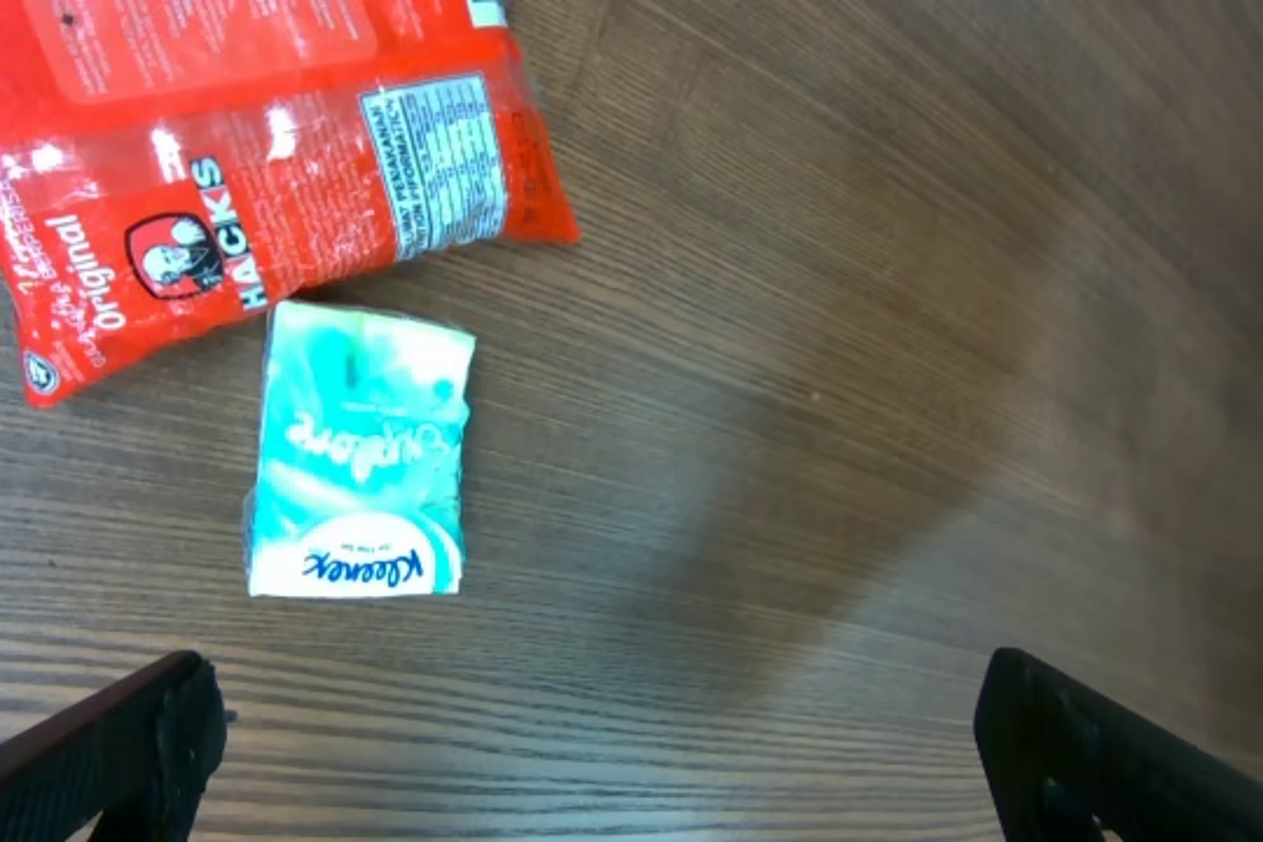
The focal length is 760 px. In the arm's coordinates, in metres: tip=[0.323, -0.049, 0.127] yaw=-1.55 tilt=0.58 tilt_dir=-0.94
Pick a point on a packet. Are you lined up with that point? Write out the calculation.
Packet: at (352, 511)
Where the gripper would land: (389, 500)
Error right in the picture ~ -0.009 m
Error up in the picture ~ -0.002 m
Picture right, in the arm's axes = (cos(yaw), sin(yaw)) = (cos(-1.55), sin(-1.55)) = (0.021, -1.000)
Picture up, in the arm's axes = (-sin(yaw), cos(yaw)) = (1.000, 0.021)
Move = error right * picture right + error up * picture up = -0.009 * (0.021, -1.000) + (-0.002) * (1.000, 0.021) = (-0.002, 0.009) m
Target = tip + move = (0.323, -0.049) + (-0.002, 0.009) = (0.321, -0.040) m
Distance to move = sqrt((-0.002)**2 + 0.009**2) = 0.009 m
Lined up (within 0.02 m)? 0.009 < 0.02, so yes
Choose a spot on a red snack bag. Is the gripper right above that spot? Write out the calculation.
Red snack bag: at (221, 150)
Where the gripper would land: (389, 500)
Error right in the picture ~ -0.034 m
Error up in the picture ~ 0.081 m
Picture right, in the arm's axes = (cos(yaw), sin(yaw)) = (cos(-1.55), sin(-1.55)) = (0.021, -1.000)
Picture up, in the arm's axes = (-sin(yaw), cos(yaw)) = (1.000, 0.021)
Move = error right * picture right + error up * picture up = -0.034 * (0.021, -1.000) + 0.081 * (1.000, 0.021) = (0.080, 0.036) m
Target = tip + move = (0.323, -0.049) + (0.080, 0.036) = (0.403, -0.013) m
Distance to move = sqrt(0.080**2 + 0.036**2) = 0.088 m
Lined up (within 0.02 m)? 0.088 >= 0.02, so no
